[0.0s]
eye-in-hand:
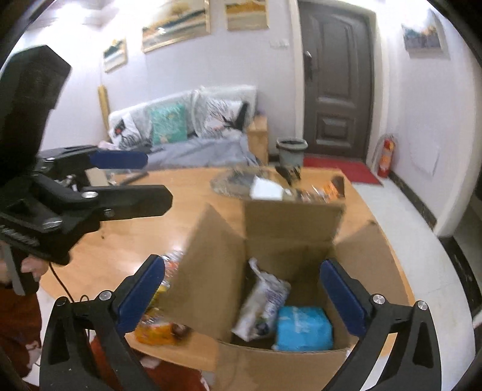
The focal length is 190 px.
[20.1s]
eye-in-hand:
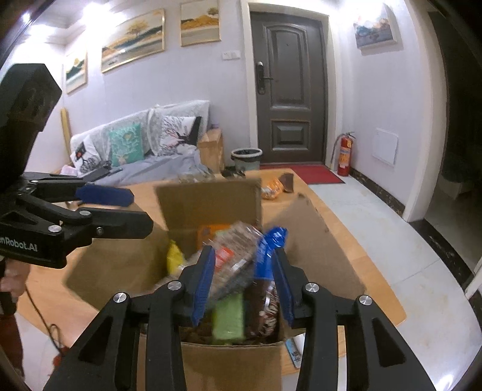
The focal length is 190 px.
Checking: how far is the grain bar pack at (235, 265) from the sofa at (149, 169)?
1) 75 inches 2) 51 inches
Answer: 2) 51 inches
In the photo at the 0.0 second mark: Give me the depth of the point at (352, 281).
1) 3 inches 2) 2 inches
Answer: 1) 3 inches
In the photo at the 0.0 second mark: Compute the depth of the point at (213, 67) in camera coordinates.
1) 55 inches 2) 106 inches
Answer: 1) 55 inches
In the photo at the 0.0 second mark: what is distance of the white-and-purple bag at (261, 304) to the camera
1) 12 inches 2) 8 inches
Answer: 2) 8 inches
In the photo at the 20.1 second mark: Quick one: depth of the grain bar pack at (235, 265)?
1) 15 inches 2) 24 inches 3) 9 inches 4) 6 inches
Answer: 4) 6 inches
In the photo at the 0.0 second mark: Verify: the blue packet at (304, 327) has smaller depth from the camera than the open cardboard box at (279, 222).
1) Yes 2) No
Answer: 1) Yes
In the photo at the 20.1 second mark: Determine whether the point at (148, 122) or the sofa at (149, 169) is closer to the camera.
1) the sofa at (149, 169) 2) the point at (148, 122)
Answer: 1) the sofa at (149, 169)
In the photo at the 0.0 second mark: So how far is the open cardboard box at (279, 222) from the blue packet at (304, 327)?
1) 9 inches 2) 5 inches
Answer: 2) 5 inches
